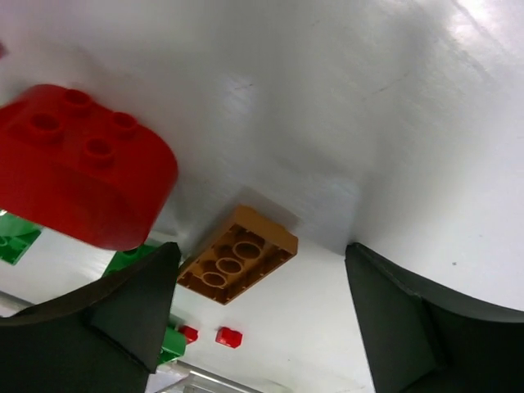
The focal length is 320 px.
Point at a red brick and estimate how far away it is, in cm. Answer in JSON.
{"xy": [82, 169], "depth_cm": 9.4}
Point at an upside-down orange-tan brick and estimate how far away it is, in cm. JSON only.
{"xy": [237, 267], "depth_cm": 15.3}
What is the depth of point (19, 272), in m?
0.207
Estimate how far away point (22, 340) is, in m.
0.051
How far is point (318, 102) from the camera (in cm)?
10.1
